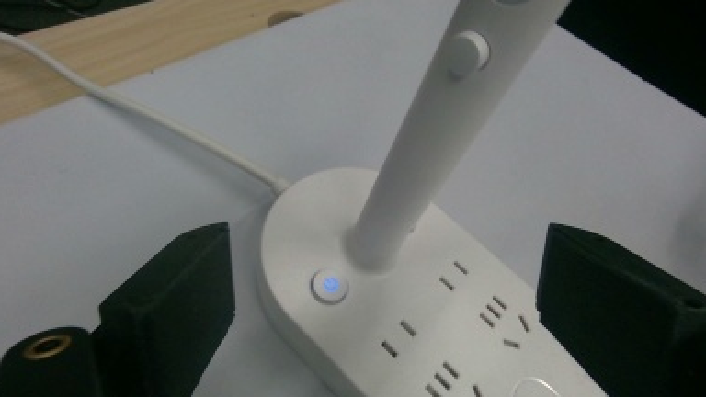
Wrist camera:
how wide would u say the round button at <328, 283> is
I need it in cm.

1.6 cm.

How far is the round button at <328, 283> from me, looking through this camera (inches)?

6.7 in.

